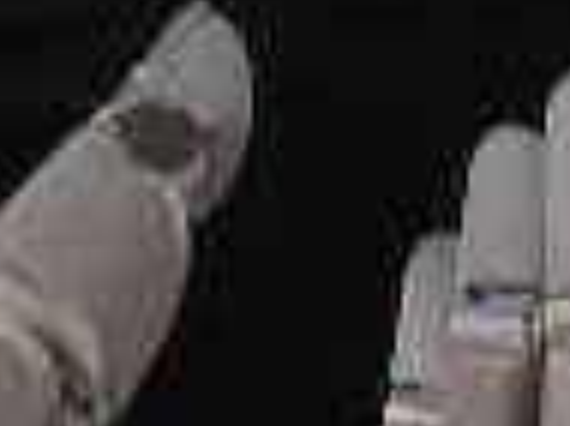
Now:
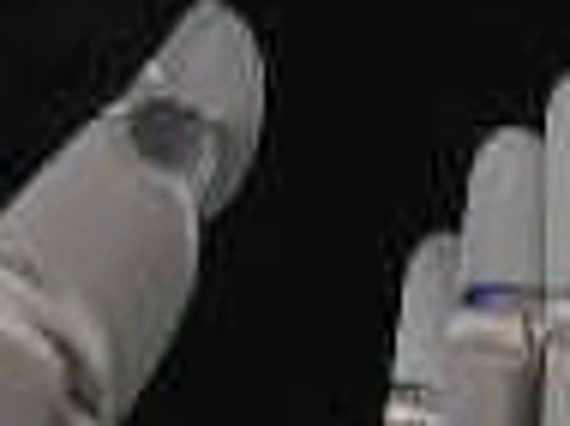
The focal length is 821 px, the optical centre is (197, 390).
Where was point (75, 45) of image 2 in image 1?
[111, 79]
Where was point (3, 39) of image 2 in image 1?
[39, 70]
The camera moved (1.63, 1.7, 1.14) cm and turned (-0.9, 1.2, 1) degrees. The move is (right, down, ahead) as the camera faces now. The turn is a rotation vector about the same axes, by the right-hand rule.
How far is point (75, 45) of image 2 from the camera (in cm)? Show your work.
Match in image 1: (111, 79)
Lens distortion: too large to triangulate
Depth ≈ 95.4 cm
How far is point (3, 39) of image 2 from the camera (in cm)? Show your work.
Match in image 1: (39, 70)
Lens distortion: too large to triangulate
Depth ≈ 98.4 cm
